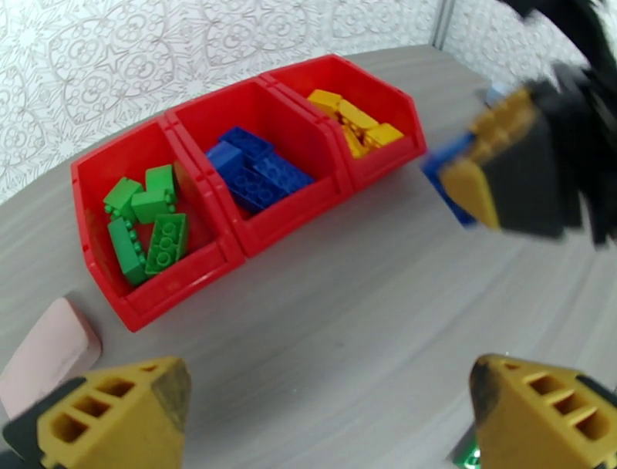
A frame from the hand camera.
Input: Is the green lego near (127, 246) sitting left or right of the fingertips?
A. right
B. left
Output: B. left
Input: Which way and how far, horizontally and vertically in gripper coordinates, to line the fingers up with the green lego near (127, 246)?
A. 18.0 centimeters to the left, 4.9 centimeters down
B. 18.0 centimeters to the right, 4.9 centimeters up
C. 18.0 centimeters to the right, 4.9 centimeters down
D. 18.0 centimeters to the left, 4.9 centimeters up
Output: A. 18.0 centimeters to the left, 4.9 centimeters down
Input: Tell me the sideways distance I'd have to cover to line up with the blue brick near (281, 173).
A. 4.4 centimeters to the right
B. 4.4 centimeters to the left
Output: B. 4.4 centimeters to the left
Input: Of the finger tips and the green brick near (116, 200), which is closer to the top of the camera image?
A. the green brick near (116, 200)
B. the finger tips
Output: A. the green brick near (116, 200)
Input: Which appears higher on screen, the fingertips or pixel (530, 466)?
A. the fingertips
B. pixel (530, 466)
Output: A. the fingertips
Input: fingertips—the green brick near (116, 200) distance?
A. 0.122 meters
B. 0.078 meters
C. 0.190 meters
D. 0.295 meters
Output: D. 0.295 meters
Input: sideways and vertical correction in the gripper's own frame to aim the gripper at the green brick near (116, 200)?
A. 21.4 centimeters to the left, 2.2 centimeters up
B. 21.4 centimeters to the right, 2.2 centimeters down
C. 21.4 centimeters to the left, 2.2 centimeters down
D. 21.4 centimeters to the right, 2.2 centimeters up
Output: C. 21.4 centimeters to the left, 2.2 centimeters down
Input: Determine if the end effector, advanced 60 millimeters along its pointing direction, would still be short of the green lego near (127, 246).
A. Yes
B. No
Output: A. Yes
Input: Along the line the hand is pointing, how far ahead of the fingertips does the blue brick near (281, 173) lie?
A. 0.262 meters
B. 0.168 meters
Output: A. 0.262 meters
